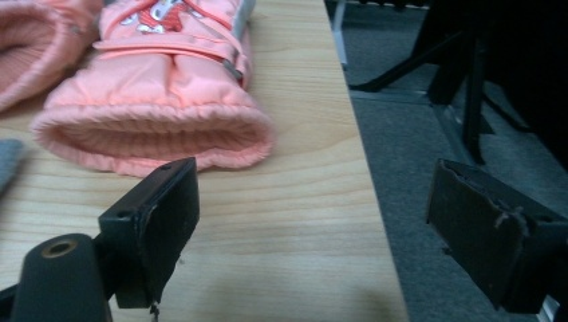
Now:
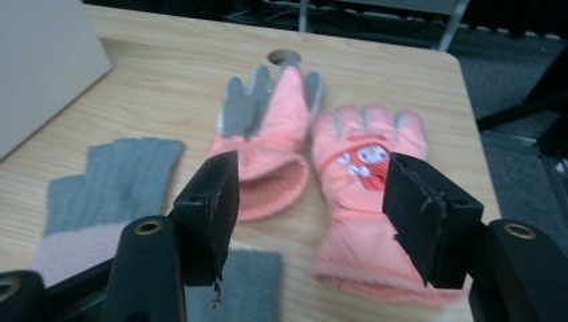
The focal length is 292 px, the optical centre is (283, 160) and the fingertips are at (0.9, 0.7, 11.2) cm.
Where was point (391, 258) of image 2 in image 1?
[152, 87]
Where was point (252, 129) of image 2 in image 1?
out of view
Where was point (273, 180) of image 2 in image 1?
[16, 50]
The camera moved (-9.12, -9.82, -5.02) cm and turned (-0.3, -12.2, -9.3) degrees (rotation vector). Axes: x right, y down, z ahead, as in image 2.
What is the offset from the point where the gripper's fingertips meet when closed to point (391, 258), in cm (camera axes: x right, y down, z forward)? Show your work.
Match in image 1: (152, 87)
Lens distortion: small
With the camera's turn undone = (152, 87) rotated by (0.3, 12.2, 9.3) degrees = (233, 76)
Disparity in y = 76 - 258 = -182 px
Pixels from centre = 76 - 160 = -84 px
Depth = (focal length × move down - pixels from centre × move ahead) / disparity = (292 × (-9.82) - (-84) × (-5.02)) / (-182) = (-2867.44 - 421.68) / (-182) = -3289.12 / (-182) = 18.1 cm
Right of the camera = (x - centre x) × depth / focal length = (391 - 283) × 18.1 / 292 = 6.7 cm
Down from the camera = (y - centre y) × depth / focal length = (258 - 160) × 18.1 / 292 = 6.1 cm
From the fingertips = (right, down, depth) - fingertips = (6.7, 6.1, 18.1) - (0.9, 0.7, 11.2) = (5.8, 5.4, 6.9) cm
Between the fingers? no
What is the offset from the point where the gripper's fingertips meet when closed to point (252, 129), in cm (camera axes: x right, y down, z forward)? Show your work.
Match in image 1: out of view, so can't triangulate
Depth ≈ 26.9 cm
Right of the camera = (x - centre x) × depth / focal length = (252 - 283) × 26.9 / 292 = -2.9 cm
Down from the camera = (y - centre y) × depth / focal length = (129 - 160) × 26.9 / 292 = -2.9 cm
From the fingertips = (right, down, depth) - fingertips = (-2.9, -2.9, 26.9) - (0.9, 0.7, 11.2) = (-3.8, -3.6, 15.7) cm
Between the fingers? no
